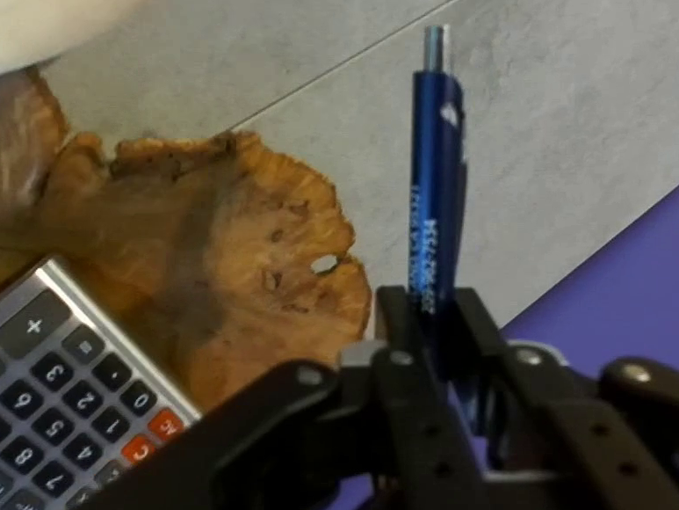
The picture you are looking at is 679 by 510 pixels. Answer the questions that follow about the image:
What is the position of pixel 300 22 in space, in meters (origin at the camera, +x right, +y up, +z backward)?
(-0.016, 0.098, -0.271)

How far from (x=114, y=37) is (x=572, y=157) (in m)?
0.299

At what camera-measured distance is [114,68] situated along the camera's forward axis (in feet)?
0.771

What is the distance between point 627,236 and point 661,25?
14.5cm

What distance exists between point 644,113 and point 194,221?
335 mm

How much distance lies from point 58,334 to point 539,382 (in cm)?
19.0

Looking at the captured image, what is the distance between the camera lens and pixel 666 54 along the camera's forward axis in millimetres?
426

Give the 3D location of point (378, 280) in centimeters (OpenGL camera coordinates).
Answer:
(2.1, -1.4, -35.6)

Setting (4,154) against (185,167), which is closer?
(4,154)

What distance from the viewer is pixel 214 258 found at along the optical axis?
0.860 feet

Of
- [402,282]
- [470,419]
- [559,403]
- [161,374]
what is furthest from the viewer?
[402,282]

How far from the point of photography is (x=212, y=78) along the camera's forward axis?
0.257 metres

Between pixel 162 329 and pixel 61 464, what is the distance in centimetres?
6.7

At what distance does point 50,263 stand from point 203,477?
0.562 feet

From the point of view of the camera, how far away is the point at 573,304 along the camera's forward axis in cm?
45.3

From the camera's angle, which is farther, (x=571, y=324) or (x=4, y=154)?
(x=571, y=324)

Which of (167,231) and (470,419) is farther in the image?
(167,231)

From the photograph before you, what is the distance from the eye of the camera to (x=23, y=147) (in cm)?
20.0

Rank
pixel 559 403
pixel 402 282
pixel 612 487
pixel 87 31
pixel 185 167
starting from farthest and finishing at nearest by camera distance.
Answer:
pixel 402 282 → pixel 185 167 → pixel 87 31 → pixel 559 403 → pixel 612 487

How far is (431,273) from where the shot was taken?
0.153 metres

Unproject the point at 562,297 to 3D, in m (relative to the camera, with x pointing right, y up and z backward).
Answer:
(0.155, -0.030, -0.456)

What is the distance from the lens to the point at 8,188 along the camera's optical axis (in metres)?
0.208

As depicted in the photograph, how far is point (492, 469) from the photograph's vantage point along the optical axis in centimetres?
12.9
